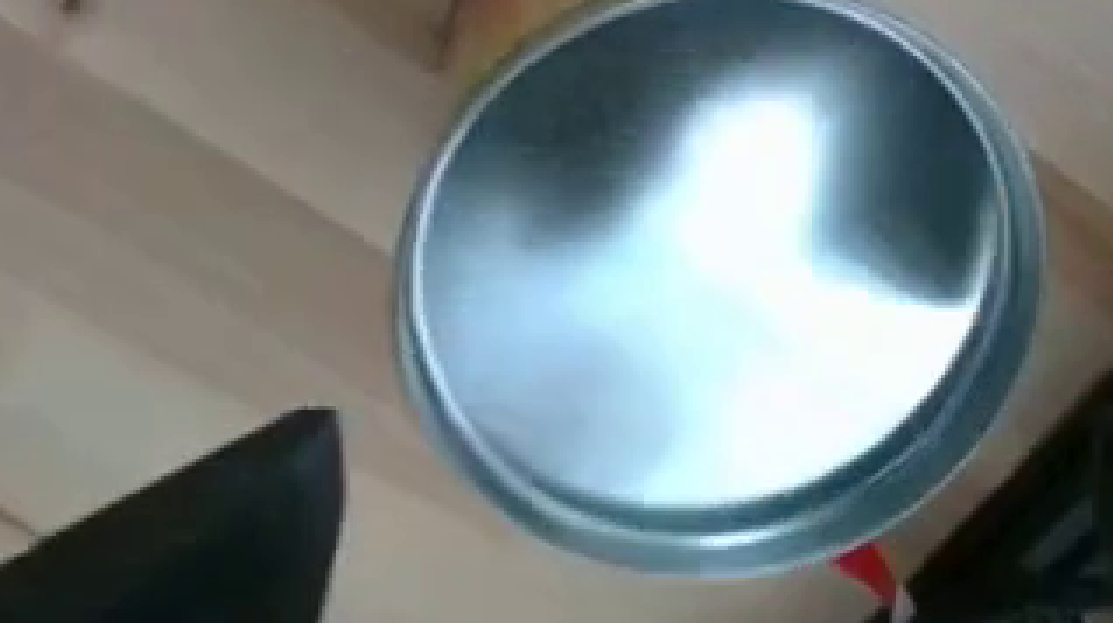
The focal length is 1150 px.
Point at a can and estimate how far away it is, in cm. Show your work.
Pixel: (719, 267)
Edges: (415, 195), (1019, 359)
Apparent size = sqrt((1019 - 415)^2 + (359 - 195)^2) = 626 px
Actual size: about 7.0 cm
Depth = focal length * actual size / apparent size = 1150 * 7.0 / 626 = 12.9 cm
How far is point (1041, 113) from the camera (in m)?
0.218
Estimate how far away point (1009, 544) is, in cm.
23.9
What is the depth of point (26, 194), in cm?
22.5
